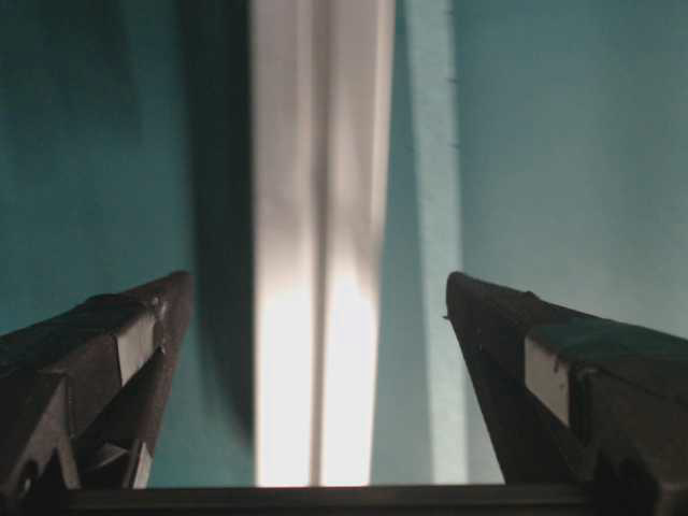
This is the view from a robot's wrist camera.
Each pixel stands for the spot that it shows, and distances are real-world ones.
The distance separating point (638, 276) and point (141, 125) is roughly 16.2cm.
Point (630, 210) lies at a distance from point (416, 492) of about 16.4cm.
The estimated depth of point (630, 210) from the camera is 21.1cm.
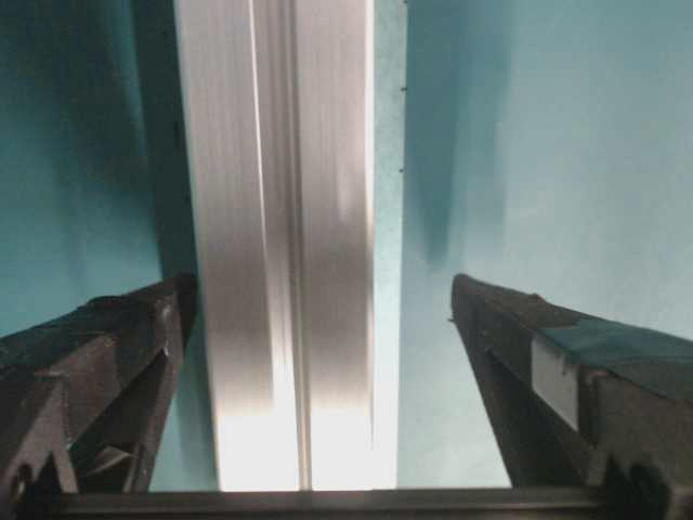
The distance separating point (630, 190) and point (220, 167) is roughly 9.6cm.
Point (245, 262) lies at a distance from point (77, 76) of about 5.8cm.
The estimated depth of point (630, 190) from the camera is 16.2cm.
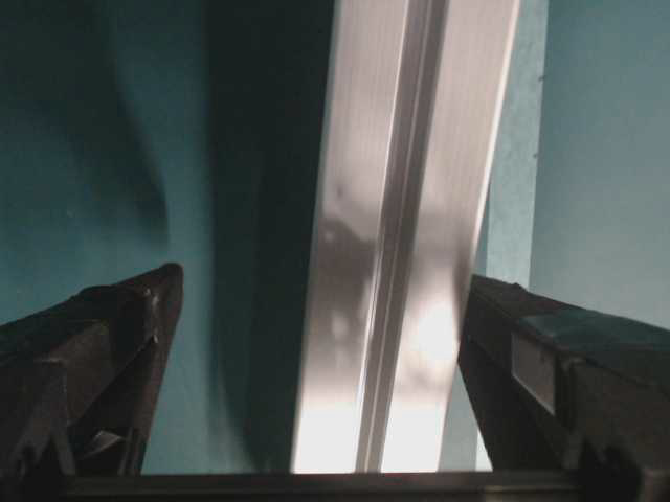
The distance separating point (88, 126) and point (507, 460) is roughly 12.1cm.
Point (231, 458) lies at a distance from point (22, 90) of about 11.3cm.
The estimated depth of point (150, 65) from the camera is 15.8cm.
